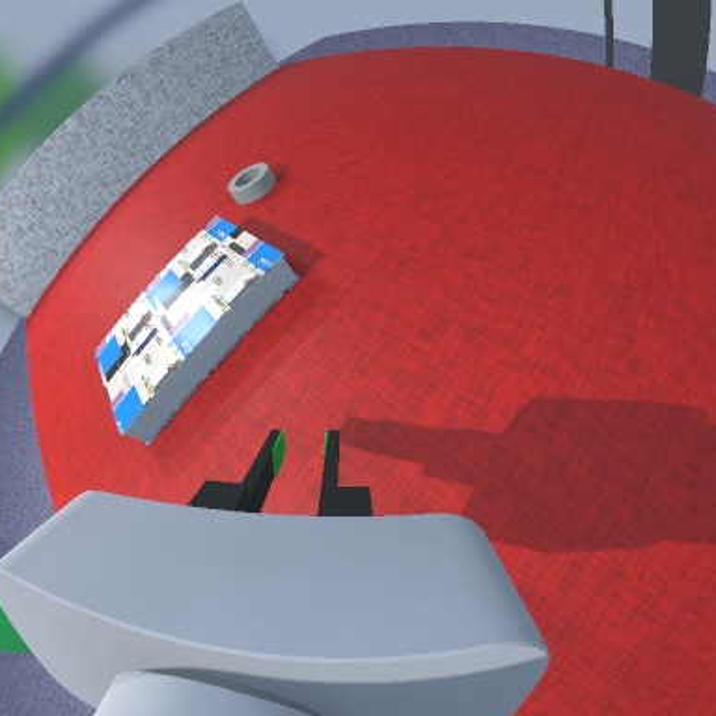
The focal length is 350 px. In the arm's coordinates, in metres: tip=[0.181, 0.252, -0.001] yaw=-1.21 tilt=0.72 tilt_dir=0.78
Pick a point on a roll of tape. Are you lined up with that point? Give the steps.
Roll of tape: pixel (256, 187)
Where the gripper would land if lowered vertically: (325, 453)
Offset right in the image ≈ -0.081 m
Offset up in the image ≈ 0.272 m
Image right, in the arm's axes = (cos(yaw), sin(yaw)) = (cos(-1.21), sin(-1.21)) = (0.353, -0.936)
Image up, in the arm's axes = (-sin(yaw), cos(yaw)) = (0.936, 0.353)
Move = offset right · image right + offset up · image up = -0.081 · (0.353, -0.936) + 0.272 · (0.936, 0.353) = (0.226, 0.172) m
Goal = tip + move = (0.181, 0.252) + (0.226, 0.172) = (0.407, 0.424) m
Distance to move = √(0.226² + 0.172²) = 0.284 m
Lined up (within 0.02 m)? 0.284 ≥ 0.02, so no
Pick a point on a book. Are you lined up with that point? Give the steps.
Book: pixel (187, 325)
Where the gripper would land if lowered vertically: (325, 453)
Offset right in the image ≈ -0.103 m
Offset up in the image ≈ 0.093 m
Image right, in the arm's axes = (cos(yaw), sin(yaw)) = (cos(-1.21), sin(-1.21)) = (0.353, -0.936)
Image up, in the arm's axes = (-sin(yaw), cos(yaw)) = (0.936, 0.353)
Move = offset right · image right + offset up · image up = -0.103 · (0.353, -0.936) + 0.093 · (0.936, 0.353) = (0.051, 0.129) m
Goal = tip + move = (0.181, 0.252) + (0.051, 0.129) = (0.232, 0.381) m
Distance to move = √(0.051² + 0.129²) = 0.139 m
Lined up (within 0.02 m)? 0.139 ≥ 0.02, so no
